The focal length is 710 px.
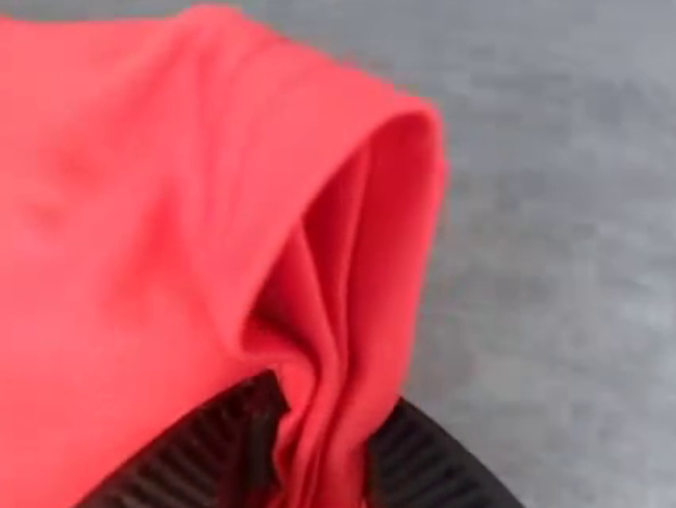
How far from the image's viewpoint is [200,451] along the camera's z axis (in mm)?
107

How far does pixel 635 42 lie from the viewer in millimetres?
152

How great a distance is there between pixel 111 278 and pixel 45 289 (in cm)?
1.3

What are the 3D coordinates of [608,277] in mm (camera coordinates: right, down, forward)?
(59, 5, 155)

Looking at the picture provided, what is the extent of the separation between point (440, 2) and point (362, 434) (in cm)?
8.9

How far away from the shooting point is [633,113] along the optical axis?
15.3 centimetres

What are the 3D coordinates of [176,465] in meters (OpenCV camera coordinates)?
(-0.023, 0.030, 0.103)

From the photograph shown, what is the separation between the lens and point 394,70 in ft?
0.49

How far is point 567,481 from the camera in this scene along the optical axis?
159mm

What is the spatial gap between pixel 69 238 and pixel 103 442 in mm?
40

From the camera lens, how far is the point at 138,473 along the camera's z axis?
10.0 cm

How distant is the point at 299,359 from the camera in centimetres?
12.0

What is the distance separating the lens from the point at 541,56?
151mm

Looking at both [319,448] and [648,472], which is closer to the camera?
[319,448]

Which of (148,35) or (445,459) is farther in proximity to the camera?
(148,35)

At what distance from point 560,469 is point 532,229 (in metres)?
0.06

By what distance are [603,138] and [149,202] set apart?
9.5cm

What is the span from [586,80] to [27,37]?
4.42 inches

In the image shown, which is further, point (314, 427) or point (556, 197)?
point (556, 197)

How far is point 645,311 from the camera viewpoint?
6.16 inches

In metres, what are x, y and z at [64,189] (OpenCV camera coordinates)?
(-0.052, -0.012, 0.138)
